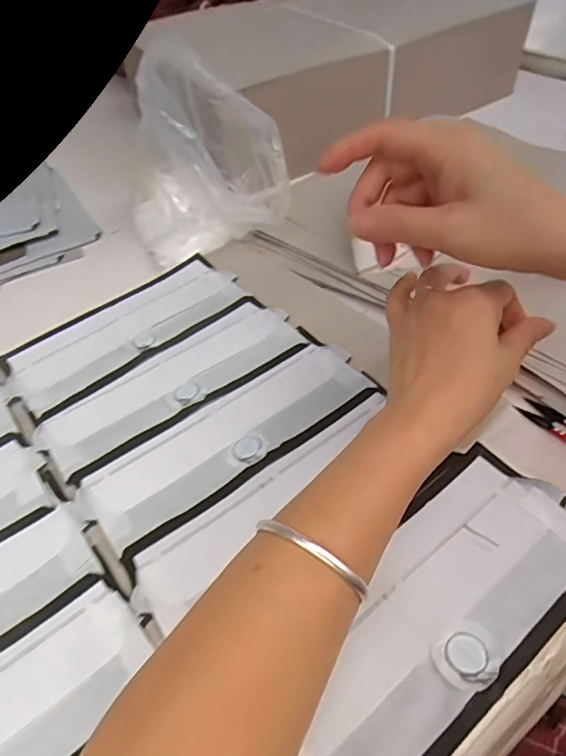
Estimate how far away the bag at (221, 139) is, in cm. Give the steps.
Edges: (165, 38), (165, 268)
Physical size ≈ 25.6 cm
Apparent size = 268 − 38 = 230 px
Focal length ≈ 530 px
Depth = focal length × physical size ÷ apparent size = 530 × 25.6 ÷ 230 = 59.0 cm
